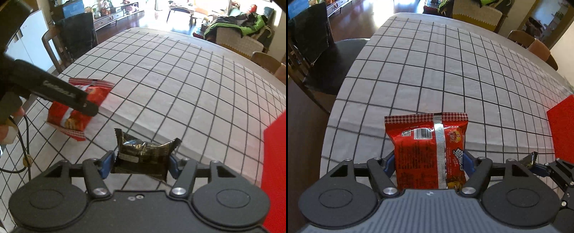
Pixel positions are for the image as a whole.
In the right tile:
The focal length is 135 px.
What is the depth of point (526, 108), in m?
0.255
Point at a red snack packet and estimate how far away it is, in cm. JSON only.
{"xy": [429, 152], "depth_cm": 12.6}
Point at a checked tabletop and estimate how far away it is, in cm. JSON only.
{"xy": [449, 75], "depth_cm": 24.0}
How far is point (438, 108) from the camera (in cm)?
20.8
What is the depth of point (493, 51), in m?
0.319
